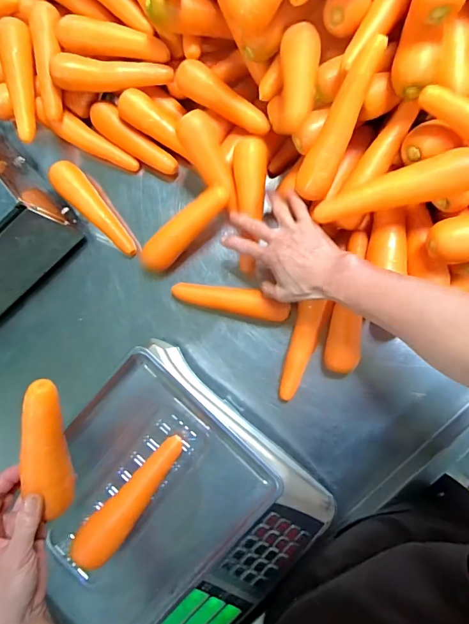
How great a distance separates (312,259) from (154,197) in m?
0.29

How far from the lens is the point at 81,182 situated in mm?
583

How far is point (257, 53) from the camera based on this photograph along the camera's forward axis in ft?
1.56

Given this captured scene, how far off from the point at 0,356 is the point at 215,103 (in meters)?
0.51

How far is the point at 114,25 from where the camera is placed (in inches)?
21.83

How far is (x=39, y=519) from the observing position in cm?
34.7

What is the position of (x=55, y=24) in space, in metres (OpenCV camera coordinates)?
(-0.264, -0.426, 0.573)

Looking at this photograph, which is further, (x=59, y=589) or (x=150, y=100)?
(x=150, y=100)

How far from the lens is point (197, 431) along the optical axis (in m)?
0.45

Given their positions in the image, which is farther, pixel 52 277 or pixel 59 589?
pixel 52 277

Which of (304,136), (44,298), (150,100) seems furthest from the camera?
(44,298)

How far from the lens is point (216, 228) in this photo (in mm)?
592

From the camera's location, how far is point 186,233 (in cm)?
53.3

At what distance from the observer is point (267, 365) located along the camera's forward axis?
0.56 meters

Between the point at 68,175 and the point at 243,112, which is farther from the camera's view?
the point at 68,175

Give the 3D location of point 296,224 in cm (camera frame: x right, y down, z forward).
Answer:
(7.6, -10.7, 47.4)

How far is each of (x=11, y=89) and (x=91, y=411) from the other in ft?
1.61

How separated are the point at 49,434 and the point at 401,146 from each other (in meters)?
0.48

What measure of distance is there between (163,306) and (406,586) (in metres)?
0.44

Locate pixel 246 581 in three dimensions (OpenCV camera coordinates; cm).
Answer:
(1.6, 34.8, 49.9)

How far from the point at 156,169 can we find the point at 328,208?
28.2 cm

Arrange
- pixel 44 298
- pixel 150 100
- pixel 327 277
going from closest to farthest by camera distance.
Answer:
pixel 327 277
pixel 150 100
pixel 44 298

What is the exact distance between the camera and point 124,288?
60.1 centimetres
